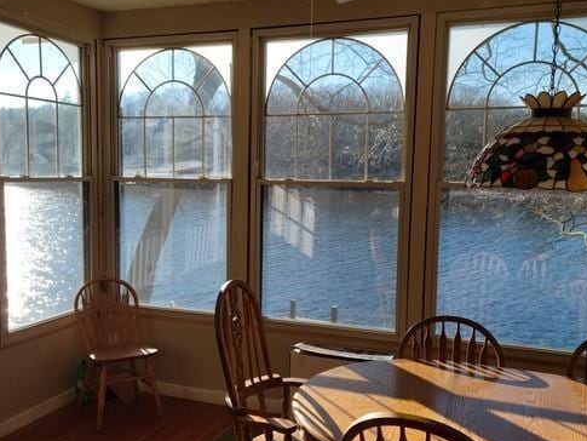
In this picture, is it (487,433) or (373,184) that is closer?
(487,433)

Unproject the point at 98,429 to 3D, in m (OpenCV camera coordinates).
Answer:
(-1.15, 1.24, 3.35)

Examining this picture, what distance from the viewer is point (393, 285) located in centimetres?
344

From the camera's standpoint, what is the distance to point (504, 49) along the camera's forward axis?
315 cm

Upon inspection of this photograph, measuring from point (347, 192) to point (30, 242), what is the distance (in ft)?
6.39

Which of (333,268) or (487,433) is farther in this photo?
(333,268)

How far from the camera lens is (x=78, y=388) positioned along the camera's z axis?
3.72 m

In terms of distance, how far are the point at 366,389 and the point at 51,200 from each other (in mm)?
2441

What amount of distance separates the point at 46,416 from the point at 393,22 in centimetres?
317

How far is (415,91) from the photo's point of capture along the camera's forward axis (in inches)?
129

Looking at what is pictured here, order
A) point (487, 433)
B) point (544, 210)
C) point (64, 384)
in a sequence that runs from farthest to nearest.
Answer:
1. point (64, 384)
2. point (544, 210)
3. point (487, 433)

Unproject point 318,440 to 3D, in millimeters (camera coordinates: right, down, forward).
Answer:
(77, 673, 1764)

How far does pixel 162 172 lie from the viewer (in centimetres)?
391

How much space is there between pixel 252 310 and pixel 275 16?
1890 mm

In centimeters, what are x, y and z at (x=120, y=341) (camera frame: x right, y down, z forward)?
(-116, 81, 382)

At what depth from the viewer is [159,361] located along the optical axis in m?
3.98

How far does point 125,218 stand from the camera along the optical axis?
404cm

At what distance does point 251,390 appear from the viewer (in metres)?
2.46

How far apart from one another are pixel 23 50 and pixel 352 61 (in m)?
1.95

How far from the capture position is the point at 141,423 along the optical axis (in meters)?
3.48

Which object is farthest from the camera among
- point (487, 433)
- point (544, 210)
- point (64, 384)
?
point (64, 384)

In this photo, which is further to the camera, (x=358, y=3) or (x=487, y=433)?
(x=358, y=3)

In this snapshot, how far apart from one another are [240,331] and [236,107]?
5.51ft
